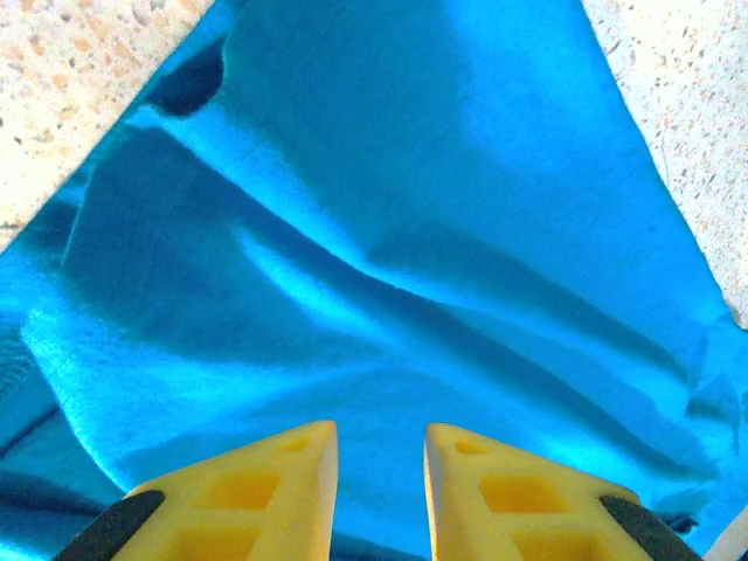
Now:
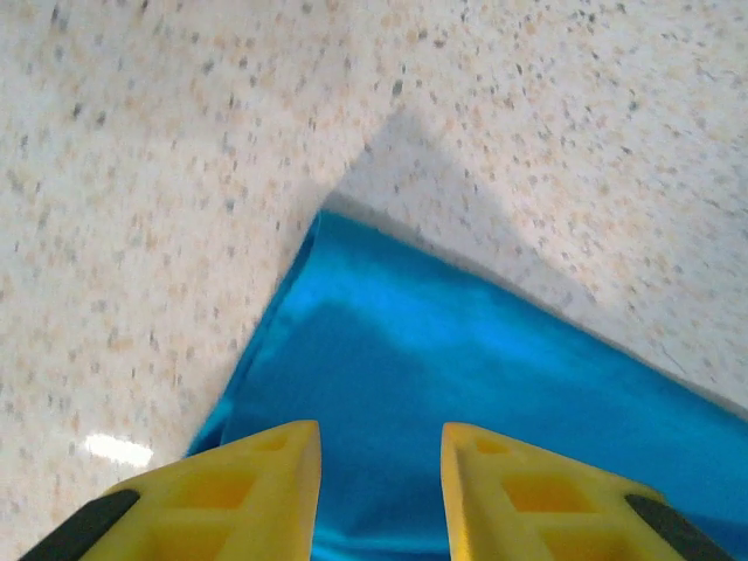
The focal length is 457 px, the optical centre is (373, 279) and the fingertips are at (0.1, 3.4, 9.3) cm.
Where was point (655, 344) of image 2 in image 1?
[658, 136]
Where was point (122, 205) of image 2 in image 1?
out of view
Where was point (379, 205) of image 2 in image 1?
out of view
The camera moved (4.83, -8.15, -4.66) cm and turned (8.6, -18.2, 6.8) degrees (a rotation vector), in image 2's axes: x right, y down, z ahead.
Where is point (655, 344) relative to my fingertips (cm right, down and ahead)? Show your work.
Match in image 1: (658, 136)
Lens distortion: small
Without the rotation = (658, 136) rotated by (-8.6, 18.2, -6.8) degrees = (873, 127)
Disparity in x = 873 − 655 = 218 px
Pixels from centre = 873 − 373 = 500 px
Depth = (focal length × move right − pixels from centre × move ahead) ÷ disparity = (457 × 4.83 − 500 × (-4.66)) ÷ 218 = (2207.31 − (-2330)) ÷ 218 = 4537.31 ÷ 218 = 20.8 cm
Right of the camera ≈ 13.0 cm
Down from the camera ≈ 3.0 cm
Offset = (right, down, depth) − fingertips = (13.0, 3.0, 20.8) − (0.1, 3.4, 9.3) = (12.9, -0.4, 11.5) cm
Would closing now pinch that exact spot? no
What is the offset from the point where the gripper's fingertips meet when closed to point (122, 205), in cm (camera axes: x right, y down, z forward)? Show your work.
Match in image 1: out of view, so can't triangulate
Depth ≈ 14.6 cm
Right of the camera = (x − centre x) × depth ÷ focal length = (122 − 373) × 14.6 ÷ 457 = -8.0 cm
Down from the camera = (y − centre y) × depth ÷ focal length = (205 − 279) × 14.6 ÷ 457 = -2.4 cm
Offset = (right, down, depth) − fingertips = (-8.0, -2.4, 14.6) − (0.1, 3.4, 9.3) = (-8.1, -5.8, 5.3) cm
Would closing now pinch that exact spot? no
